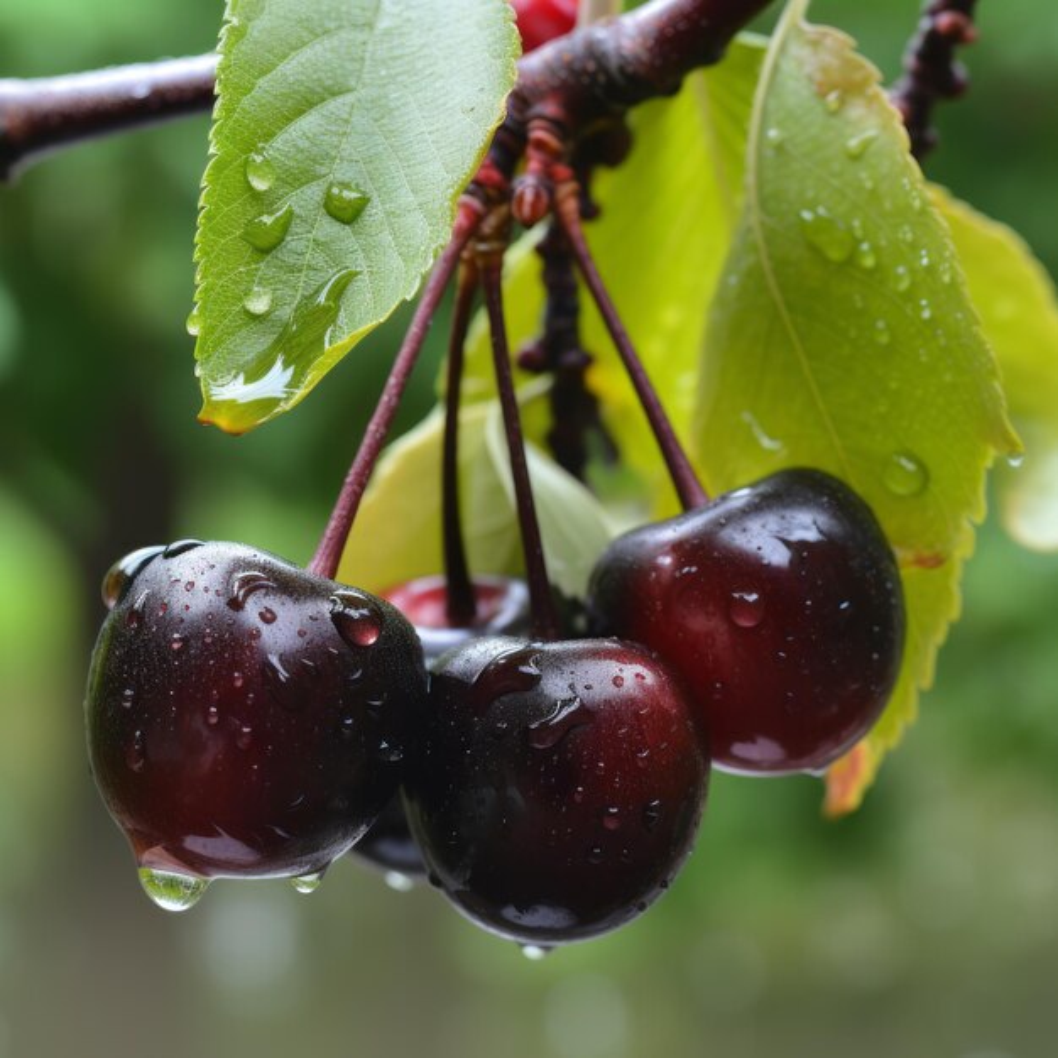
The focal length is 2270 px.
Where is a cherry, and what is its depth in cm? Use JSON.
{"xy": [245, 714], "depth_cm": 14.3}
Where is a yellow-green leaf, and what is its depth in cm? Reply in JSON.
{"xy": [484, 509], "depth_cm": 21.2}
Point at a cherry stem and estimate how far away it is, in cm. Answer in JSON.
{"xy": [392, 396], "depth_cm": 15.7}
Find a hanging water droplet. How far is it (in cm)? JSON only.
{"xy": [173, 888], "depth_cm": 15.0}
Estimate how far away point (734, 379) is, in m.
0.180
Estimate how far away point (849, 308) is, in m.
0.171
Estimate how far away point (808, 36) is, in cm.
18.0
